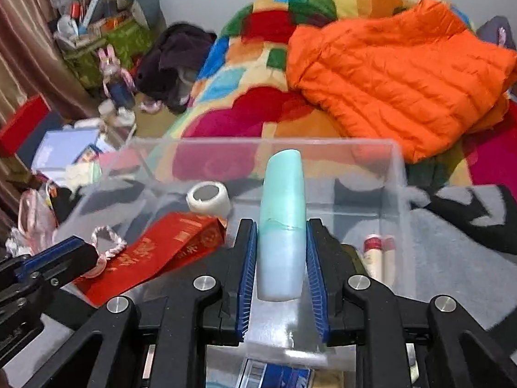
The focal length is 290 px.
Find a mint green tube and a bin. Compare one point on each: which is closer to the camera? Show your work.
Mint green tube: pixel (283, 208), depth ≈ 11.8 cm
Bin: pixel (398, 166), depth ≈ 18.8 cm
Compare the depths: 11.8 < 18.8
Answer: mint green tube
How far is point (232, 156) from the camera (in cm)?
25.0
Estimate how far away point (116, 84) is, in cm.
100.9
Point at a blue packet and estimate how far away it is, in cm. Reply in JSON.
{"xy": [276, 381], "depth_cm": 14.1}
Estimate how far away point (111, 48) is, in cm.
101.6
